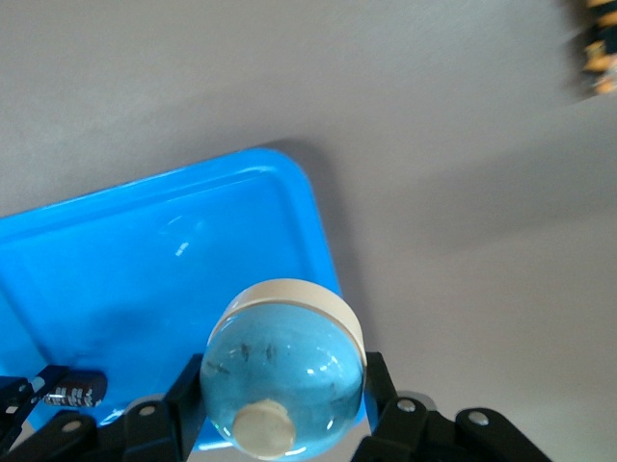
**Question:** Next, the distance between the bell near x=285, y=371 and the surface at x=443, y=273. Report lengths in mm. Digits only.
**Answer:** 220

**Question:** Next, the distance between the surface at x=493, y=181 and the surface at x=153, y=160. Report lengths in mm. Digits only.
**Answer:** 257

**Question:** Next, the distance between the surface at x=550, y=274 and the surface at x=295, y=184. Report lengths in mm. Digits only.
**Answer:** 220

**Question:** Next, the distance between the surface at x=533, y=248 and the surface at x=226, y=389. Report lengths in mm. Digits only.
**Answer:** 267

**Question:** Camera distance of the bell near x=285, y=371? Report lengths in mm. Digits only.
**Answer:** 120

